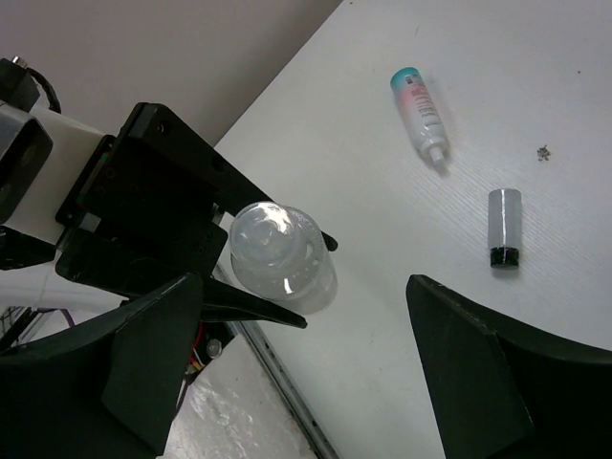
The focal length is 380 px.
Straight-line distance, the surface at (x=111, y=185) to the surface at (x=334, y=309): 39cm.
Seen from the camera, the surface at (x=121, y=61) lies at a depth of 65cm.
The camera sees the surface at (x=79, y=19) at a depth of 58cm.
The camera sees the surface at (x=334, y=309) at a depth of 53cm.
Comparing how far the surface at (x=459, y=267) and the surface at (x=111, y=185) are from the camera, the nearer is the surface at (x=111, y=185).
